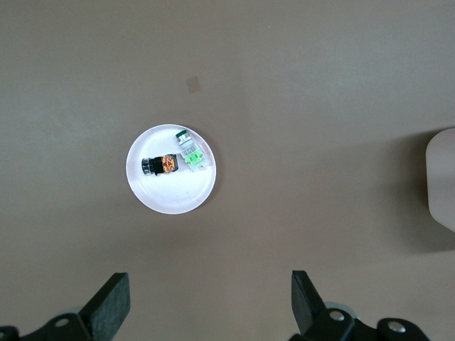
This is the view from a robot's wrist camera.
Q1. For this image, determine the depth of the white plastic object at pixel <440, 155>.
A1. 507 millimetres

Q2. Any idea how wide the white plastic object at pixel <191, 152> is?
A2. 39 millimetres

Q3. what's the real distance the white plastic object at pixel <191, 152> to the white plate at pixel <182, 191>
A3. 93 millimetres

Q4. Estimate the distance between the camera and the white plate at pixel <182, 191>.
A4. 582 millimetres

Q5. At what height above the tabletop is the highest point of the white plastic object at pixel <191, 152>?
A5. 30 millimetres

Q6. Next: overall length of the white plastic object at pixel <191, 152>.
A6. 80 millimetres

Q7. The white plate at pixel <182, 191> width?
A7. 185 millimetres

